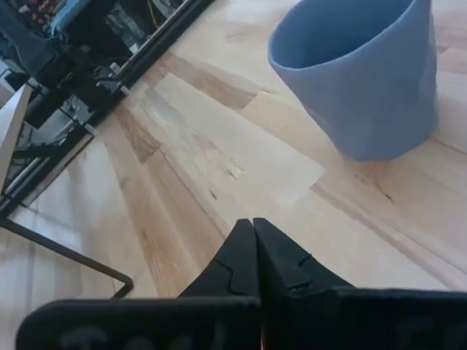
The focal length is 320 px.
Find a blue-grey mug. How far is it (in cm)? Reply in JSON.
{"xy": [380, 78], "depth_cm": 16.3}
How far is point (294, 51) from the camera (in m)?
0.217
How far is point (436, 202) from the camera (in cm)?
18.2
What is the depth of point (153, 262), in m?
0.306
